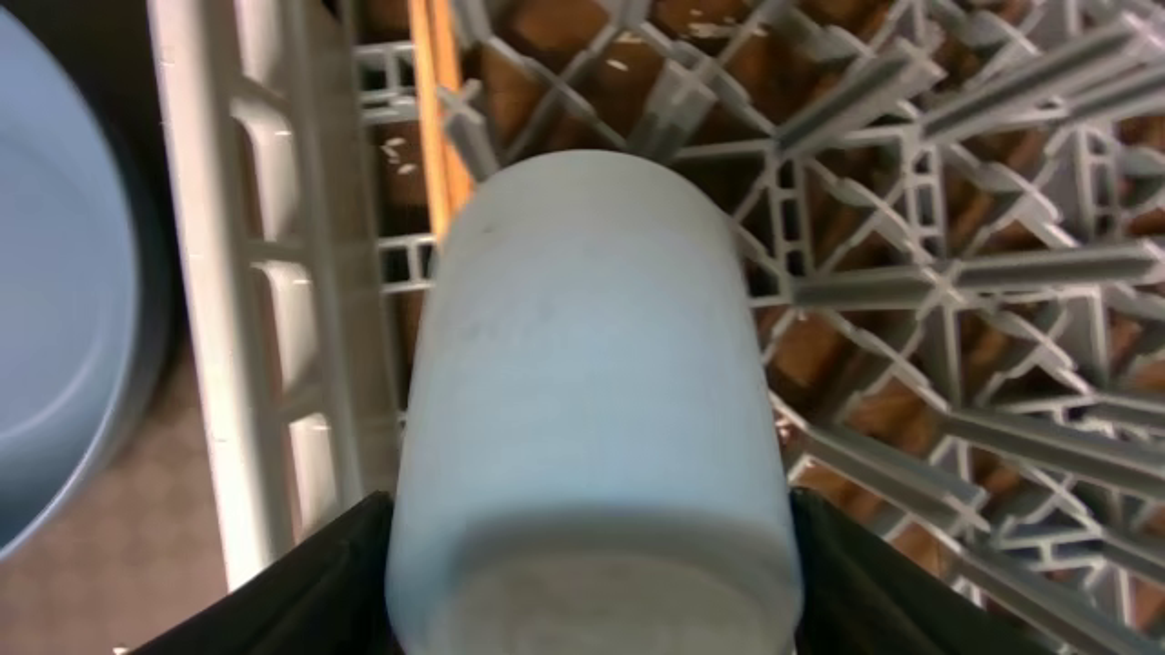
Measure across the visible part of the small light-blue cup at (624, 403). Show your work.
Actual size: about 5.9 cm
Opposite edges: (410, 403), (769, 403)
Apparent size = 769 - 410 = 359 px
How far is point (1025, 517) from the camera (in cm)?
20.8
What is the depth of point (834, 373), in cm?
22.6
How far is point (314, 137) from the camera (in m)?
0.17
